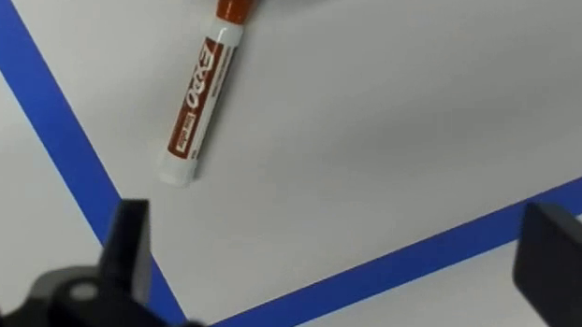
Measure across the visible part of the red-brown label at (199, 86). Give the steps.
True span ~ 6.5 cm
Opposite edges: (176, 155), (215, 42)
Span in pixels = sqrt((215 - 176)**2 + (155 - 42)**2) = 120 px
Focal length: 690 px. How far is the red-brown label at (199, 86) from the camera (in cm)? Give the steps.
Distance = focal length * true span / span in pixels = 690 * 6.5 / 120 = 37.4 cm
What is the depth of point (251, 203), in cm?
39.1
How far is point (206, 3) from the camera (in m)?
0.34
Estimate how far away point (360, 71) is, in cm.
36.2
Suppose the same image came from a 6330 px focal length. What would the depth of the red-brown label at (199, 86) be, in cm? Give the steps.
Distance = focal length * true span / span in pixels = 6330 * 6.5 / 120 = 342.9 cm
